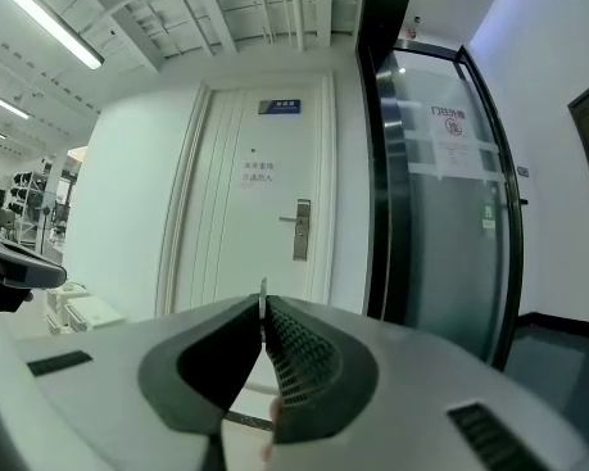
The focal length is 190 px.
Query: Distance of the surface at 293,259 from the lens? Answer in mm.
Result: 1092 millimeters or so.
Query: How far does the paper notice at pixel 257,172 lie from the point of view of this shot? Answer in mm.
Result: It's 1152 millimeters away.
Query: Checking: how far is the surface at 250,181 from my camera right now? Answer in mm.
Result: 1147 millimeters or so.
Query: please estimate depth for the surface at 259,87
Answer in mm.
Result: Somewhere near 1230 millimeters.
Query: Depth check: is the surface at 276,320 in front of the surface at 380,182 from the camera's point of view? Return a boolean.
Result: True
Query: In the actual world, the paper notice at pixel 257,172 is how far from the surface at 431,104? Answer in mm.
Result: About 1236 millimeters, straight-line.
